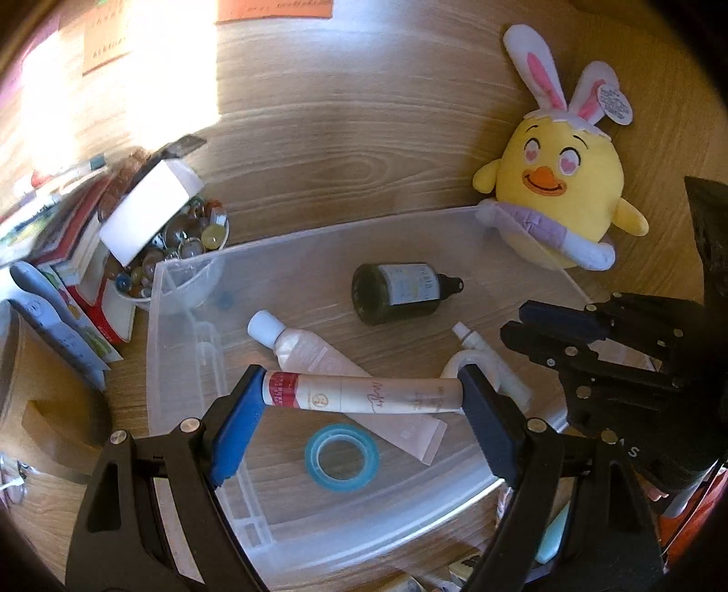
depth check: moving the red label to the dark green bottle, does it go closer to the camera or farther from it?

Farther.

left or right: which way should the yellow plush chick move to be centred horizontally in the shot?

Left.

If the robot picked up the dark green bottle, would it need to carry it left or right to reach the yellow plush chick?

Right.

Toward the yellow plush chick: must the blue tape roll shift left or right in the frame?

Right.

